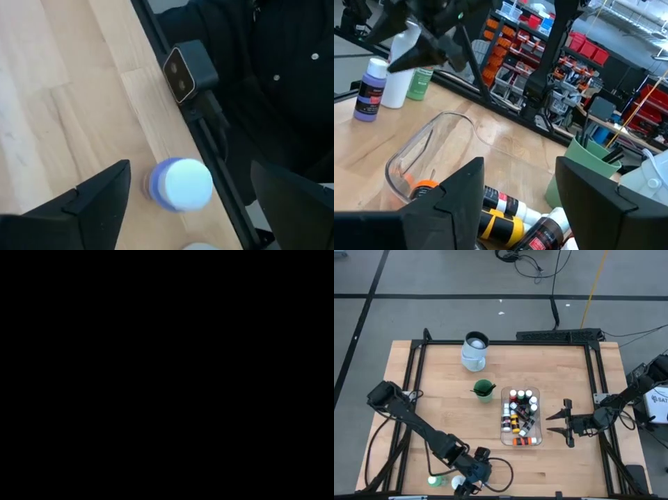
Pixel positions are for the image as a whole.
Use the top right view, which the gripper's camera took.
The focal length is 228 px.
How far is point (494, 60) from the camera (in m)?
2.368
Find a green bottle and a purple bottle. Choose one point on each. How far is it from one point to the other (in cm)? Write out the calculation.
Green bottle: pixel (420, 81), depth ≈ 49.8 cm
Purple bottle: pixel (369, 89), depth ≈ 34.3 cm
Offset across the image ≈ 5.1 cm
Depth offset = 49.8 - 34.3 = 15.5 cm
Straight-line distance = sqrt(offset across the image^2 + depth offset^2) = sqrt(5.1^2 + 15.5^2) = 16.3 cm
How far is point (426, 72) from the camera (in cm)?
49.5
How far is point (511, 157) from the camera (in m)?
0.484
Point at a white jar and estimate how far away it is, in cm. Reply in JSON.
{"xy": [395, 91], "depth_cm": 42.6}
